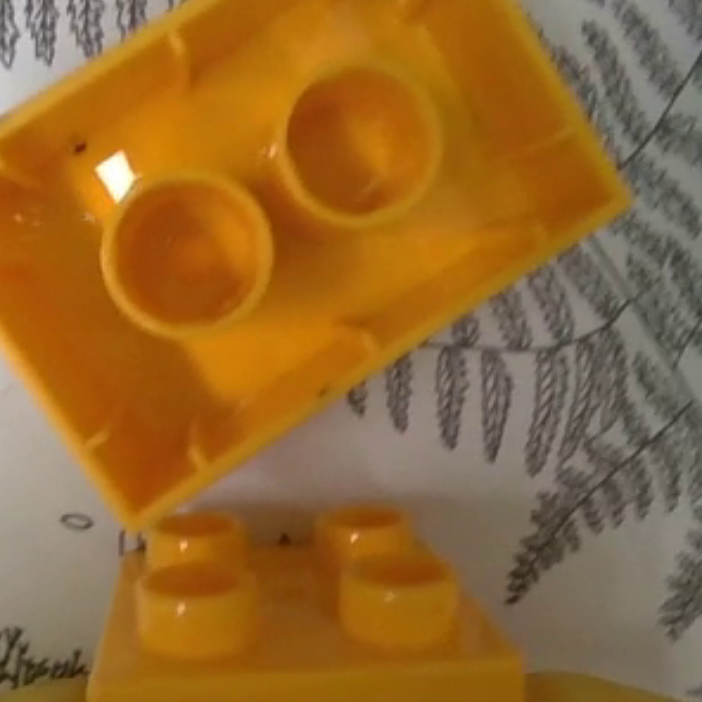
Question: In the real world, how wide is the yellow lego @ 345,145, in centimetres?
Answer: About 3.1 cm.

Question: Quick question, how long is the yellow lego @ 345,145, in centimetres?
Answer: About 4.8 cm.

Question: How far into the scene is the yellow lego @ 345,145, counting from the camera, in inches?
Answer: About 3.2 in.

